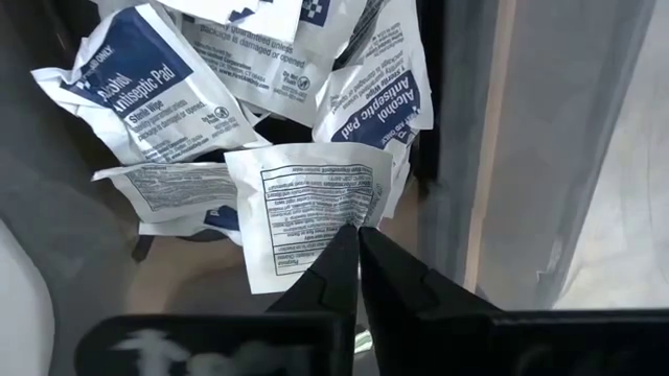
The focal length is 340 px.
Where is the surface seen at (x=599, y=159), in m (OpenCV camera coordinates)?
(0.166, -0.018, 0.209)

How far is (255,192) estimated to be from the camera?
107 mm

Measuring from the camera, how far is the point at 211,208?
0.132m

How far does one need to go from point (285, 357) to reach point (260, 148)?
0.248 ft

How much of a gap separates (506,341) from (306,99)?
86mm

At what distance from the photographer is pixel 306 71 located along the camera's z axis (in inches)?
3.86

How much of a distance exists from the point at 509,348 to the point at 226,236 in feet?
0.470

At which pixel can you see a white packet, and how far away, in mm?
(308,209), 113 mm

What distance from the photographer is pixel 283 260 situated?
0.394ft

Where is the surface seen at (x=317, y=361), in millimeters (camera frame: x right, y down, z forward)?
(-2, 18, 34)

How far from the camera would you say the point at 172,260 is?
0.161 m

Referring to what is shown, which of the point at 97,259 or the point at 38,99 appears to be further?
the point at 97,259

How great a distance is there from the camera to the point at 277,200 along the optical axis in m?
0.110

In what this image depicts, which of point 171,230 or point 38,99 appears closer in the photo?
point 38,99

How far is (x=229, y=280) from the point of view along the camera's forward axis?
0.176m

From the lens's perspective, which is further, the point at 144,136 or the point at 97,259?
the point at 97,259

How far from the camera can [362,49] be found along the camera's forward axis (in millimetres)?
101

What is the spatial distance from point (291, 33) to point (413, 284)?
2.70 inches
